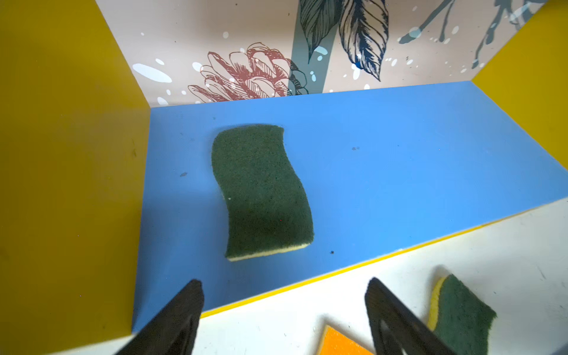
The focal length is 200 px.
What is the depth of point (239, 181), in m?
0.17
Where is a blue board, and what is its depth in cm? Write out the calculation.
Position in the image: (415, 163)
Opposite edges: (304, 96), (354, 263)
Span in the image = sqrt((354 - 304)^2 + (263 - 96)^2) = 174 px
True span: about 19.5 cm
Depth = focal length * true span / span in the image = 200 * 19.5 / 174 = 22.4 cm
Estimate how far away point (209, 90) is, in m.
0.44
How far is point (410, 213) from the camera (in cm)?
19.8
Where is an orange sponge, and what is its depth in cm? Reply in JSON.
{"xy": [336, 344], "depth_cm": 23.9}
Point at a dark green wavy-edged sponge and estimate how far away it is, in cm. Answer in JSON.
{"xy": [271, 224], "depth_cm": 15.5}
